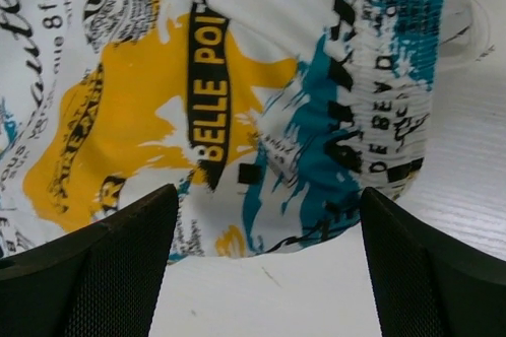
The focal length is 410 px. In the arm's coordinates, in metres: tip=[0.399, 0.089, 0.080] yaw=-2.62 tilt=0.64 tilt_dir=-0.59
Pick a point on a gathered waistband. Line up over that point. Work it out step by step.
Gathered waistband: pixel (396, 76)
Where the gripper would land: (284, 174)
Gap right in the picture ≈ 0.041 m
Gap up in the picture ≈ 0.041 m
Picture right, in the arm's axes = (cos(yaw), sin(yaw)) = (cos(-2.62), sin(-2.62)) = (-0.867, -0.498)
Picture up, in the arm's axes = (-sin(yaw), cos(yaw)) = (0.498, -0.867)
Move = gap right * picture right + gap up * picture up = 0.041 * (-0.867, -0.498) + 0.041 * (0.498, -0.867) = (-0.015, -0.056) m
New position = tip + move = (0.399, 0.089) + (-0.015, -0.056) = (0.384, 0.033) m
Length of the move = sqrt((-0.015)^2 + (-0.056)^2) = 0.058 m
Lined up before moving (within 0.02 m)? 0.058 >= 0.02, so no
